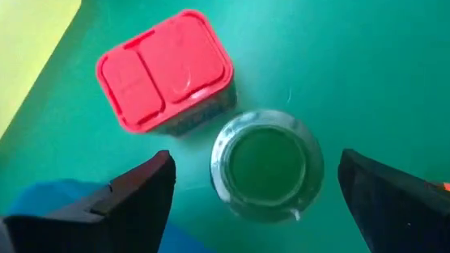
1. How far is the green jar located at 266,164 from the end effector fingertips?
0.009 meters
